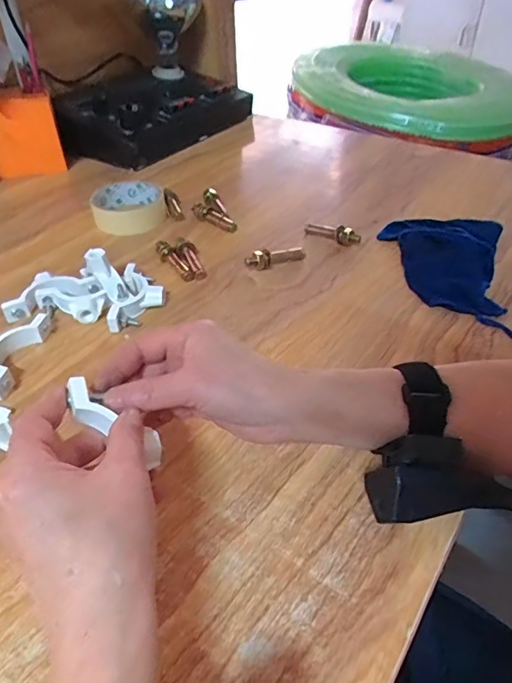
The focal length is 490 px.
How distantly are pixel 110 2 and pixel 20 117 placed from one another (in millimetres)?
322

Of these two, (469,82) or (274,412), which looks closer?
(274,412)

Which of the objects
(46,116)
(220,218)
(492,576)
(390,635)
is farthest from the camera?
(492,576)

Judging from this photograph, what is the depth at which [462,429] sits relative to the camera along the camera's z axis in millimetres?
286

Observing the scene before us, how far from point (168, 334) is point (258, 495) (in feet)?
0.385

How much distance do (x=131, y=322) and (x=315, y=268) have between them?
19.8 cm

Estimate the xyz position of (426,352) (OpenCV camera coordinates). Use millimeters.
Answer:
(143, 9, 412)

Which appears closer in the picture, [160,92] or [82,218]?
[82,218]

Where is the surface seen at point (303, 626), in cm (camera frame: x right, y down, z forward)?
(2.5, 14.8, 25.5)

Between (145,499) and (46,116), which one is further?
(46,116)

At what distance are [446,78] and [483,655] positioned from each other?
3.997ft

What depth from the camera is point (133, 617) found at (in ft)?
0.608

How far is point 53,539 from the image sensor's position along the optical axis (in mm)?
195

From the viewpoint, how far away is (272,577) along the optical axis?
273mm

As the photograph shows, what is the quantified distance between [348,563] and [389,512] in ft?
0.129

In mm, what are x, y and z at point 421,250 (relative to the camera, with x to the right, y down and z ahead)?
(168, -92, 496)

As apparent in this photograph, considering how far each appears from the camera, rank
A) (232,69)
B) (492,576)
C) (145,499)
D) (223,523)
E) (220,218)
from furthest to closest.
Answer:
(492,576)
(232,69)
(220,218)
(223,523)
(145,499)

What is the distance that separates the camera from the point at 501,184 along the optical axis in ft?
2.290

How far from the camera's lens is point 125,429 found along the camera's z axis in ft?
0.837

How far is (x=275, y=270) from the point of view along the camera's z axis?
0.505m

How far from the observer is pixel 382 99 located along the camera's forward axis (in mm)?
922

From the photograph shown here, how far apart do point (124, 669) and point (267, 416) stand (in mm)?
140

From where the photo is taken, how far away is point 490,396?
0.291 metres
